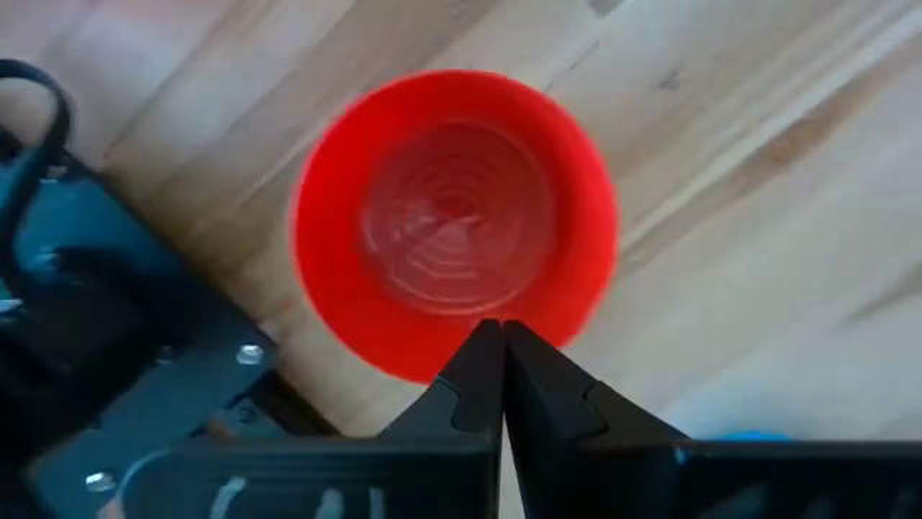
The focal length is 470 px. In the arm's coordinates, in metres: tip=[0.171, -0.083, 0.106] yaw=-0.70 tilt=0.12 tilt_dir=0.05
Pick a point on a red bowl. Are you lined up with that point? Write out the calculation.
Red bowl: at (454, 216)
Where the gripper would land: (466, 242)
Gap right in the picture ≈ -0.006 m
Gap up in the picture ≈ 0.012 m
Picture right, in the arm's axes = (cos(yaw), sin(yaw)) = (cos(-0.70), sin(-0.70)) = (0.765, -0.644)
Picture up, in the arm's axes = (-sin(yaw), cos(yaw)) = (0.644, 0.765)
Move = gap right * picture right + gap up * picture up = -0.006 * (0.765, -0.644) + 0.012 * (0.644, 0.765) = (0.003, 0.013) m
Goal = tip + move = (0.171, -0.083) + (0.003, 0.013) = (0.174, -0.070) m
Length of the move = sqrt(0.003^2 + 0.013^2) = 0.013 m
Lined up (within 0.02 m)? 0.013 < 0.02, so yes
